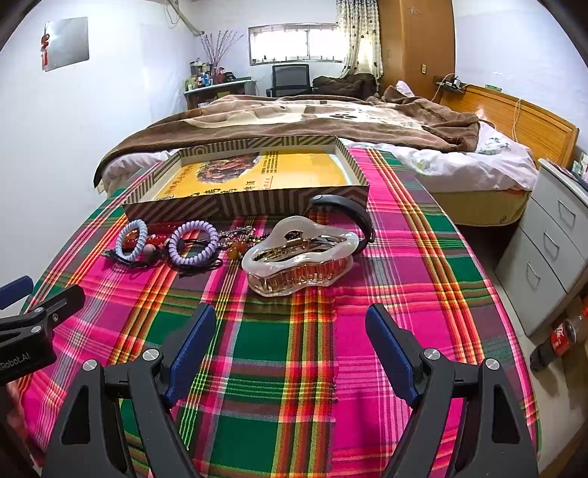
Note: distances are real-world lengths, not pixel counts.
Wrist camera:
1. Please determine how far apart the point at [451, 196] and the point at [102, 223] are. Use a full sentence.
A string stretched from the point at [451, 196] to the point at [102, 223] would measure 91 cm.
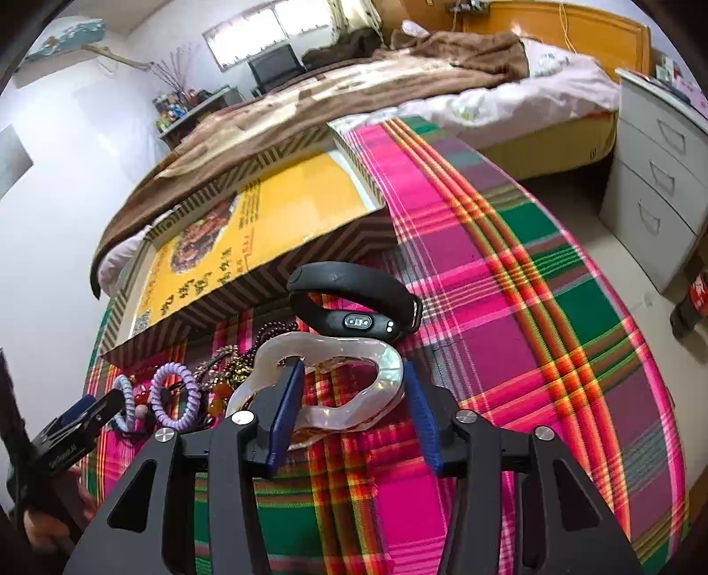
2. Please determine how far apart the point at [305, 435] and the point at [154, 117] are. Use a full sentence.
A string stretched from the point at [305, 435] to the point at [154, 117] would measure 287 cm.
